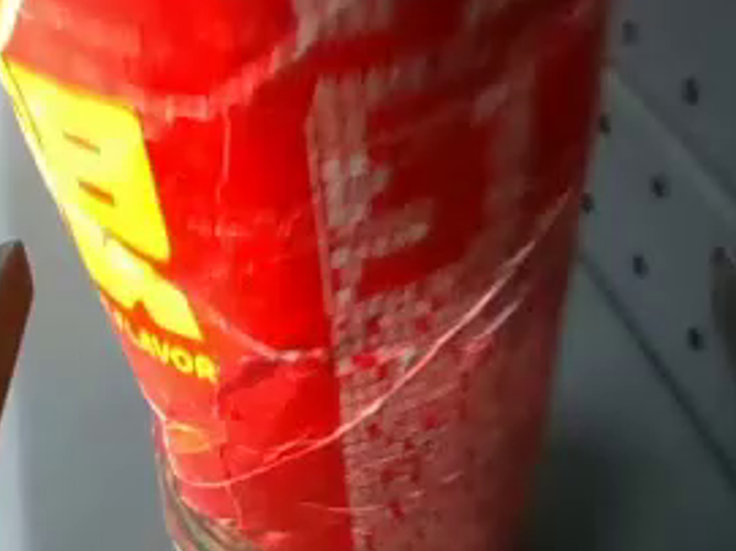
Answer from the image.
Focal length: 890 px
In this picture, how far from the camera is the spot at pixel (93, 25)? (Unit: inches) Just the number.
2.5

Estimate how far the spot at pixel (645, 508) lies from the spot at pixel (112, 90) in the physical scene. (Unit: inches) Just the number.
6.5

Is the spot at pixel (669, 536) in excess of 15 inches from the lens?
Nope

